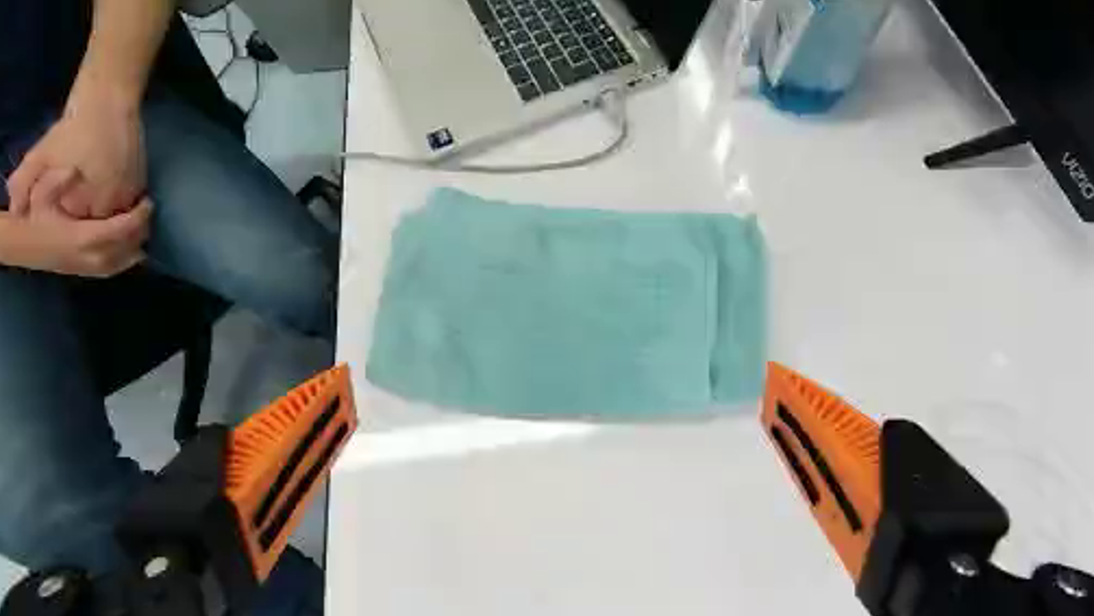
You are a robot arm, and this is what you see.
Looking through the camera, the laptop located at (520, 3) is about 47.2 cm away.
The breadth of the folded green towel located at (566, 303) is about 13.8 cm.
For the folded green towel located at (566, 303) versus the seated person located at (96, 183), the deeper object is the seated person.
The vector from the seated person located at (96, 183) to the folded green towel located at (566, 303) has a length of 52.7 cm.
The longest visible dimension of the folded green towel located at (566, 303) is 23.9 cm.
